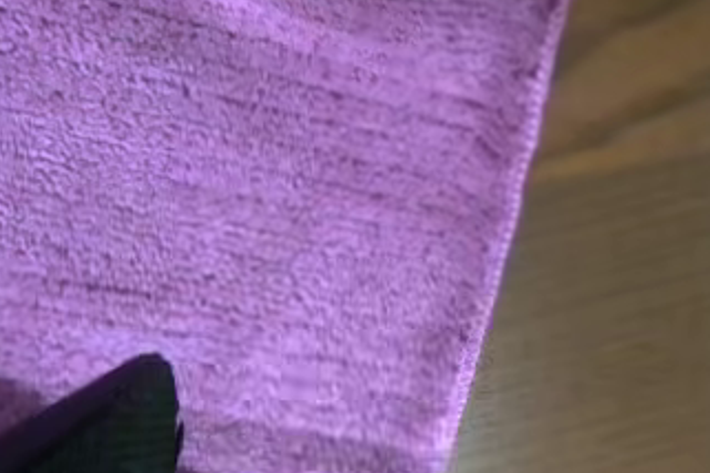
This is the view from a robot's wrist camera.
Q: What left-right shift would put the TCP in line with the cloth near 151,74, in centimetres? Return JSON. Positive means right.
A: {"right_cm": -6.8}
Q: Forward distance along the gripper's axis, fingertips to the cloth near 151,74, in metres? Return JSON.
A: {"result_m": 0.083}
